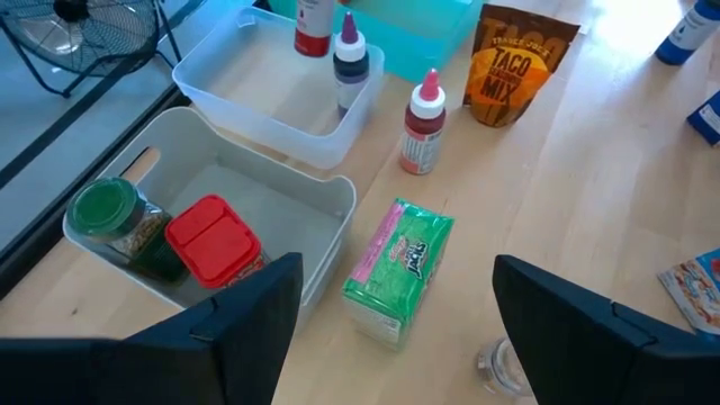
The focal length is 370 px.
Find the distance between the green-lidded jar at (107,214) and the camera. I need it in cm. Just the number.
23.4
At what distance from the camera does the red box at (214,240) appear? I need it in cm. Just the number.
25.3
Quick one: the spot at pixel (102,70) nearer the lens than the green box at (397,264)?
no
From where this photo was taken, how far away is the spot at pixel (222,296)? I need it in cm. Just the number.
7.5
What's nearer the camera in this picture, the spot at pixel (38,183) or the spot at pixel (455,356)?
spot at pixel (455,356)
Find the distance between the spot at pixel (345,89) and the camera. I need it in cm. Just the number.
36.1
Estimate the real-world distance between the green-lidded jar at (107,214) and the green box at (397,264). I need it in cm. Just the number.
19.0
